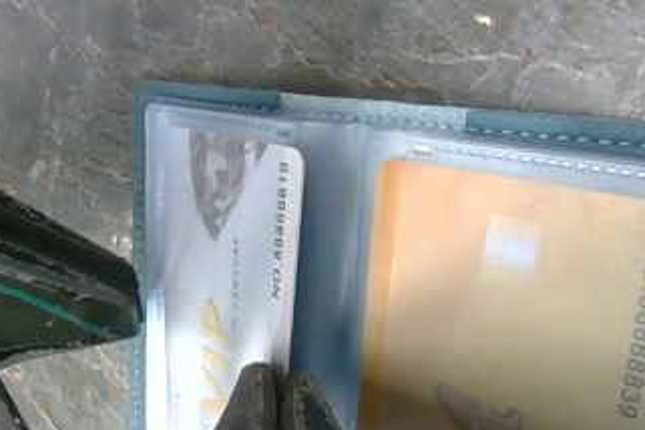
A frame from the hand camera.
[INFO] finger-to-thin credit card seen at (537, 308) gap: 2.2 inches.
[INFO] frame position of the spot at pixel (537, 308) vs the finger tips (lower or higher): Higher.
